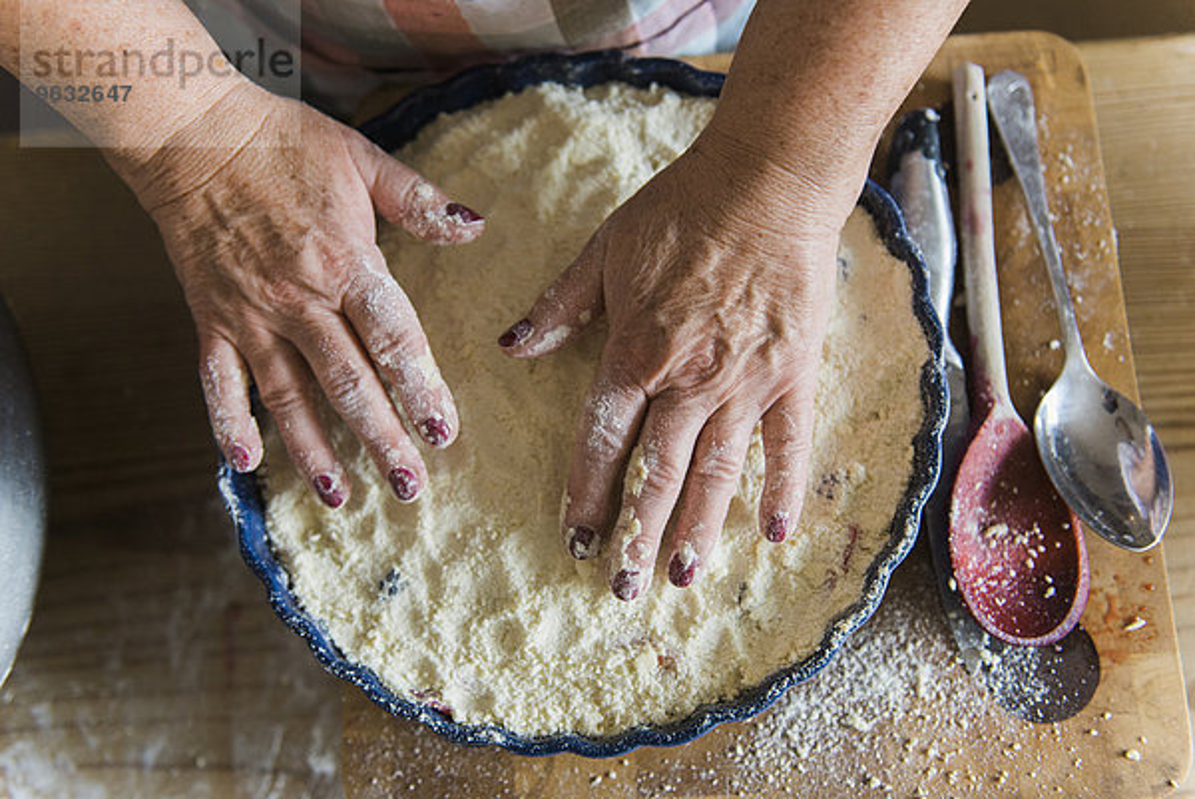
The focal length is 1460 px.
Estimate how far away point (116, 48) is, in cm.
53.9
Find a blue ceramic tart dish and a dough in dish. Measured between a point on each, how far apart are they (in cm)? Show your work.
Blue ceramic tart dish: pixel (704, 716), depth ≈ 55.7 cm
Dough in dish: pixel (510, 455), depth ≈ 57.3 cm
Offset in the image plane ≈ 12.4 cm
Depth offset = 57.3 - 55.7 = 1.6 cm
Straight-line distance = √(offset in the image plane² + depth offset²) = √(12.4² + 1.6²) = 12.5 cm
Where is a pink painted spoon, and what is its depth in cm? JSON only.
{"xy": [1002, 455], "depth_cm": 61.1}
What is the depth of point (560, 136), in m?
0.61
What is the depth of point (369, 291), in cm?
55.8
